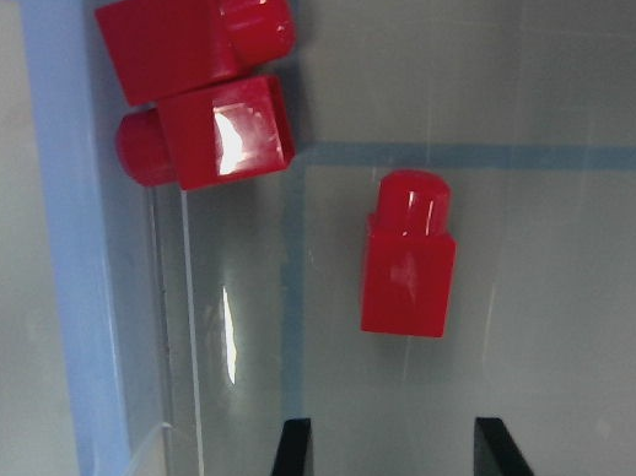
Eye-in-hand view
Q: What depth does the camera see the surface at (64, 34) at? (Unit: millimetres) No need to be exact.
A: 197 mm
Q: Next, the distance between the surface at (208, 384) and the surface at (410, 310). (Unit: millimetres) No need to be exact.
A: 102 mm
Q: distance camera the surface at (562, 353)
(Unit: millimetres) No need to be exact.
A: 239 mm
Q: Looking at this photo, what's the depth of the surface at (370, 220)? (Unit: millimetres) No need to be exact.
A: 207 mm
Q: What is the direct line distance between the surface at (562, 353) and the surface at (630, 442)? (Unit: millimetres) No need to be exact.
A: 57 mm
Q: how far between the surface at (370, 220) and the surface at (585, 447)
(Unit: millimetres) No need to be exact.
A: 151 mm
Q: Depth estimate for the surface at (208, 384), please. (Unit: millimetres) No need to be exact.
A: 246 mm
